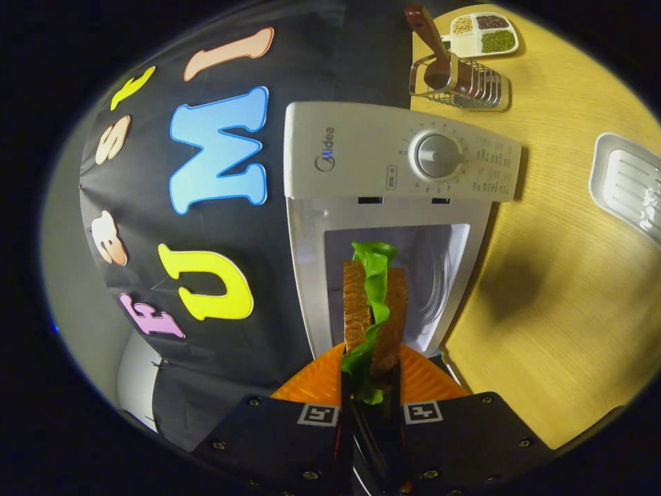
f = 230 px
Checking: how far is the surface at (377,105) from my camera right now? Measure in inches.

4.9

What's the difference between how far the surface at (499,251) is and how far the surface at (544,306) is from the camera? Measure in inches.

3.0

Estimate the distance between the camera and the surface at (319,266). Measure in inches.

8.3

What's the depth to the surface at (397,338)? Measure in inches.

4.2

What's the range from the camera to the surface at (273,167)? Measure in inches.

19.4

